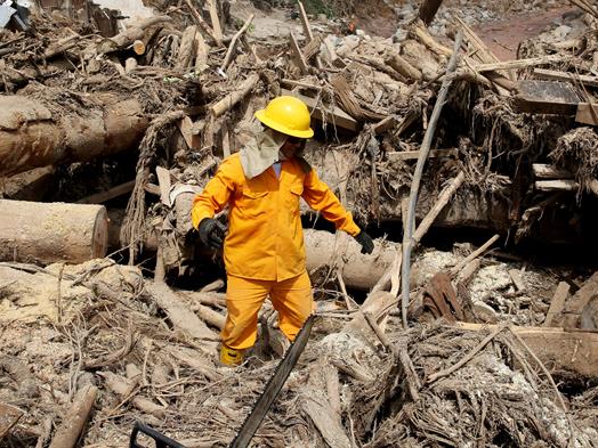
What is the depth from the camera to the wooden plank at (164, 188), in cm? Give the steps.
Edge pixels: (161, 166), (168, 206)
True size parallel to the image plane ≈ 37.8 cm
Size in pixels = √((168 − 161)² + (206 − 166)²) = 41 px
Focal length ≈ 570 px
Distance from the camera = focal length × true size ÷ size in pixels = 570 × 37.8 ÷ 41 = 525.5 cm
